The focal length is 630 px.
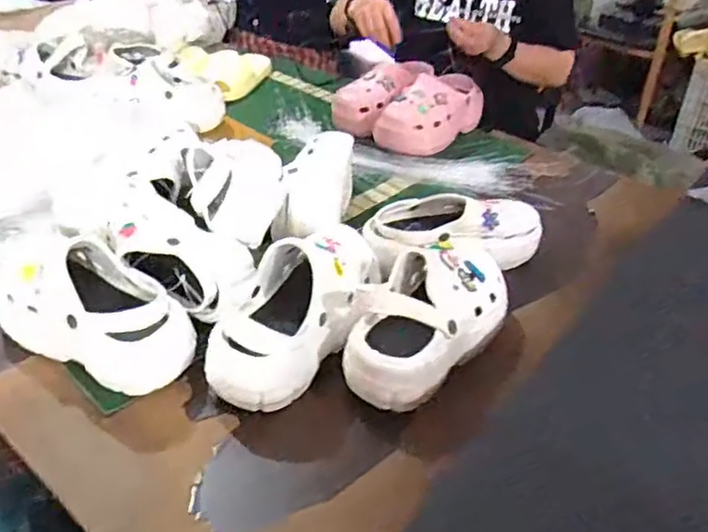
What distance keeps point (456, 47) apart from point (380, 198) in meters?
0.383

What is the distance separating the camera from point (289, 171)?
0.851 metres

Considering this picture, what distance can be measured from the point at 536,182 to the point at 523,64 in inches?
13.31

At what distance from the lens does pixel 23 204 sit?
861 millimetres

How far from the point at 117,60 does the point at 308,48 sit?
0.657 m

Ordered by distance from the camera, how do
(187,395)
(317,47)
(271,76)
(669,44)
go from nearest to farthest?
(187,395), (271,76), (317,47), (669,44)

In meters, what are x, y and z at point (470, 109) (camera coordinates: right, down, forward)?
(0.212, -0.285, 1.130)

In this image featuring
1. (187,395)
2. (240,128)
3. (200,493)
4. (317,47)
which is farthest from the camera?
(317,47)

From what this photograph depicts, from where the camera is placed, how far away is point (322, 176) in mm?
842

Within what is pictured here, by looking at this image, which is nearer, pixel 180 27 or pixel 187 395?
pixel 187 395

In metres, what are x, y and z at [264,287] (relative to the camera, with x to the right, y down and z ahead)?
(-0.097, 0.022, 0.679)

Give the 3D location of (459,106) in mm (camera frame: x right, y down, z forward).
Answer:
(189, -286, 1115)

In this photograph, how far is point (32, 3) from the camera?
1728 mm

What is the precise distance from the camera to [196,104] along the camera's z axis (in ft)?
3.647

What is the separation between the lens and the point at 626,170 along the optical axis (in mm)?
1175

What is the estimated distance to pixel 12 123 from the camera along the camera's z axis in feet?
3.381

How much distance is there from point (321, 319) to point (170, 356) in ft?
0.527

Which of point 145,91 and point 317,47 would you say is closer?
point 145,91

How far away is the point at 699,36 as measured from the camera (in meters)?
2.269

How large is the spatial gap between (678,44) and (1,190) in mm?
2455

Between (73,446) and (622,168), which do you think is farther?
(622,168)

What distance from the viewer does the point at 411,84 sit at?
1.124 meters

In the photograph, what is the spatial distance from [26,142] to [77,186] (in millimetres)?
229
